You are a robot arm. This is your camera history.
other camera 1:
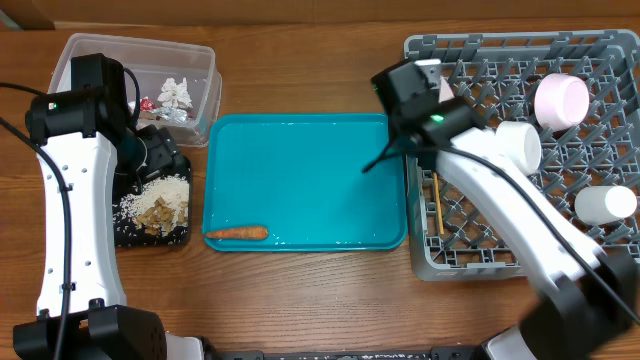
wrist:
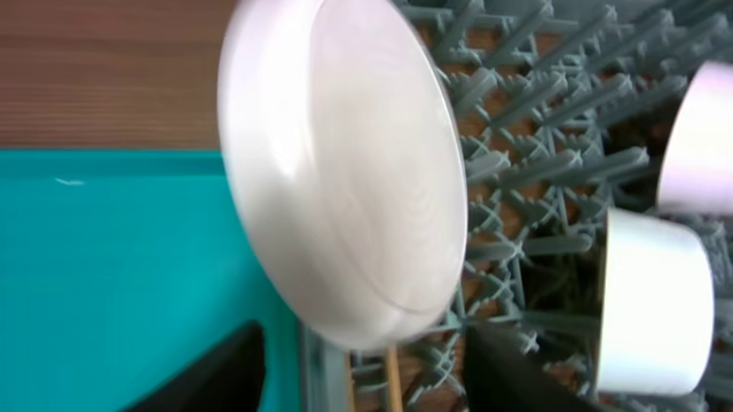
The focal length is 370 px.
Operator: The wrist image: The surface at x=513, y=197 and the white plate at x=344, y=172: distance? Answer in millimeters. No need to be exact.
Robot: roughly 223 mm
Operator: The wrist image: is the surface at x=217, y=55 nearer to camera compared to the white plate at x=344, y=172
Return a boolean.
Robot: False
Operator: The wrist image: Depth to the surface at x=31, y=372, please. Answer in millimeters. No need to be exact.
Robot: I'd say 226 mm.
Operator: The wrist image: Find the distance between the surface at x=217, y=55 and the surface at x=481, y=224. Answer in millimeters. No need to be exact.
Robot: I get 246 mm.
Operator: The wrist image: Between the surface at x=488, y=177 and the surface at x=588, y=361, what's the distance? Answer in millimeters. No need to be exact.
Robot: Somewhere around 163 mm.
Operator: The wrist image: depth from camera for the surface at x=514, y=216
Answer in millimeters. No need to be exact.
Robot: Approximately 306 mm.
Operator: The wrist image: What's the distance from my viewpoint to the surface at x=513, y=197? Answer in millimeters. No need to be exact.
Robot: It's about 302 mm away.
